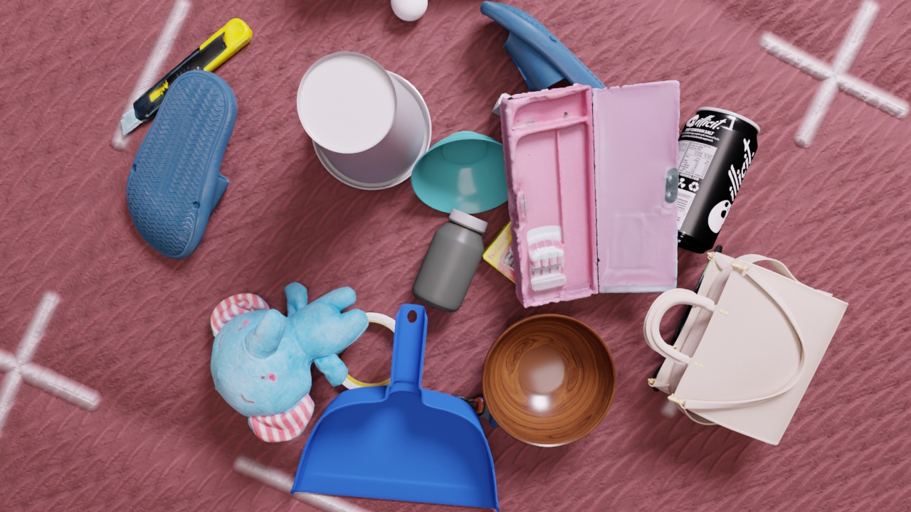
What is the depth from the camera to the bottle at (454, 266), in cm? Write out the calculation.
Edges: (471, 215), (431, 306)
True span parallel to the image plane ≈ 11.2 cm
Span in the image = √((471 − 431)² + (306 − 215)²) = 99 px
Focal length ≈ 650 px
Distance from the camera = focal length × true span ÷ span in the image = 650 × 11.2 ÷ 99 = 73.5 cm
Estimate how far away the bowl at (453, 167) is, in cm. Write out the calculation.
Edges: (411, 173), (505, 173)
True span parallel to the image plane ≈ 10.4 cm
Span in the image = 505 − 411 = 94 px
Distance from the camera = focal length × true span ÷ span in the image = 650 × 10.4 ÷ 94 = 71.9 cm
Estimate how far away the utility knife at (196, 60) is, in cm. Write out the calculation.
Edges: (121, 130), (248, 25)
True span parallel to the image plane ≈ 18.4 cm
Span in the image = √((248 − 121)² + (130 − 25)²) = 165 px
Distance from the camera = focal length × true span ÷ span in the image = 650 × 18.4 ÷ 165 = 72.5 cm
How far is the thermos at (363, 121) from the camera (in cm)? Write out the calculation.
Edges: (363, 54), (363, 189)
True span parallel to the image plane ≈ 13.2 cm
Span in the image = 189 − 54 = 135 px
Distance from the camera = focal length × true span ÷ span in the image = 650 × 13.2 ÷ 135 = 63.6 cm
